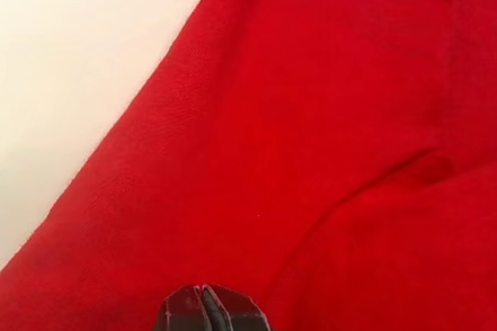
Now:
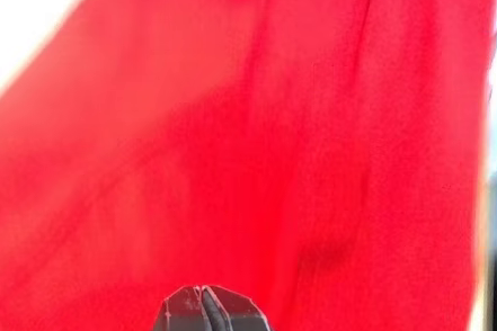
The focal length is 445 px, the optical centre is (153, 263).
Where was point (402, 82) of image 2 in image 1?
out of view
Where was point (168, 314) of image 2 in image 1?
on the gripper
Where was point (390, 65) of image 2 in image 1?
out of view
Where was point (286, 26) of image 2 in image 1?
out of view
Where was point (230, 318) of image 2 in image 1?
on the gripper
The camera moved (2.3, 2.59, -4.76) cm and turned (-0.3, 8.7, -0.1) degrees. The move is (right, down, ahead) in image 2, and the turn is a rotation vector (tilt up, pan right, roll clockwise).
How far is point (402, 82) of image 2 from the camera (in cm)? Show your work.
In image 1: out of view, so can't triangulate
Estimated depth ≈ 16.4 cm
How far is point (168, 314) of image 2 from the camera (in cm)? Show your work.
In image 1: it moves with the camera, so can't triangulate
Estimated depth ≈ 7.4 cm
